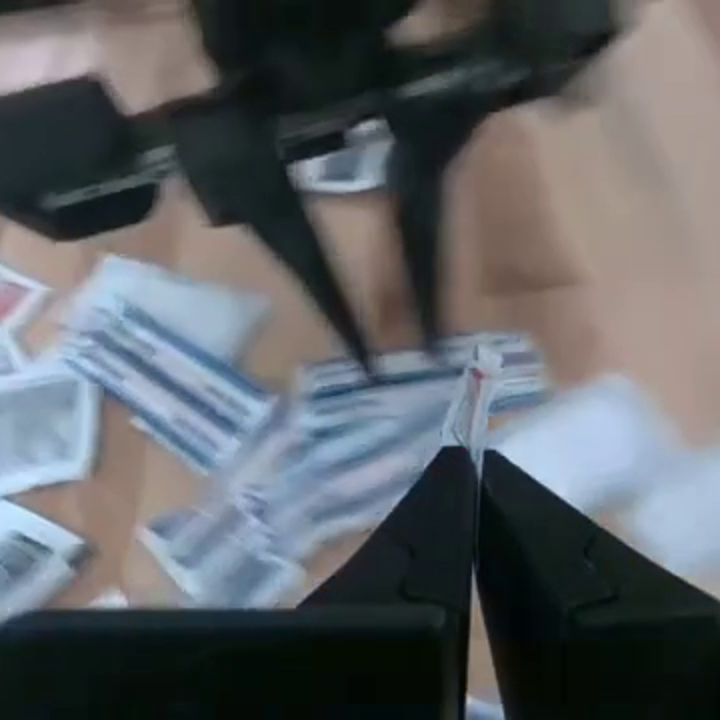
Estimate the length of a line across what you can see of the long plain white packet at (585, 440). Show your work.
Real span ≈ 4.0 cm
Endpoints: (560, 396), (618, 498)
Apparent span = √((618 − 560)² + (498 − 396)²) = 117 px
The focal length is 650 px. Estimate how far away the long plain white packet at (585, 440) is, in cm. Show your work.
Distance from the camera = focal length × real span ÷ apparent span = 650 × 4.0 ÷ 117 = 22.2 cm
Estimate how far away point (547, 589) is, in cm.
6.5
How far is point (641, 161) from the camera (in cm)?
28.2
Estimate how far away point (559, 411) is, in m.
0.223
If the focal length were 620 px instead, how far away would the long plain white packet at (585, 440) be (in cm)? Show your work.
Distance from the camera = focal length × real span ÷ apparent span = 620 × 4.0 ÷ 117 = 21.2 cm
